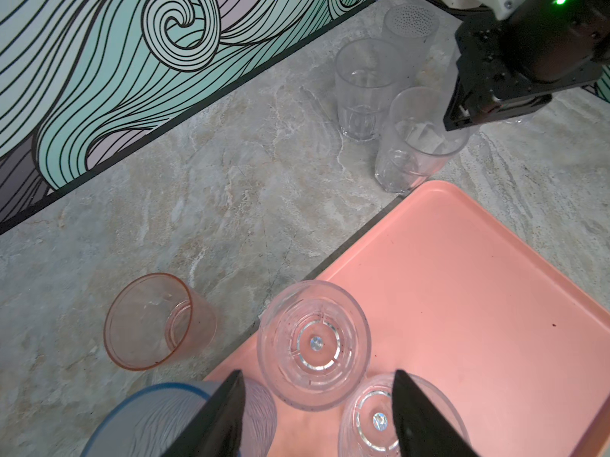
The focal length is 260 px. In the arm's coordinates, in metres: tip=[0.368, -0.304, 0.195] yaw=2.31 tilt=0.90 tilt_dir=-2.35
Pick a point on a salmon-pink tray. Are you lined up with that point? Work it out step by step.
Salmon-pink tray: at (479, 318)
Going straight down, the gripper lands at: (327, 369)
Offset right in the image ≈ 0.163 m
Offset up in the image ≈ 0.045 m
Image right, in the arm's axes = (cos(yaw), sin(yaw)) = (cos(2.31), sin(2.31)) = (-0.674, 0.739)
Image up, in the arm's axes = (-sin(yaw), cos(yaw)) = (-0.739, -0.674)
Move = offset right × image right + offset up × image up = 0.163 × (-0.674, 0.739) + 0.045 × (-0.739, -0.674) = (-0.143, 0.090) m
Goal = tip + move = (0.368, -0.304) + (-0.143, 0.090) = (0.225, -0.214) m
Distance to move = √((-0.143)² + 0.090²) = 0.169 m
Lined up (within 0.02 m)? 0.169 ≥ 0.02, so no
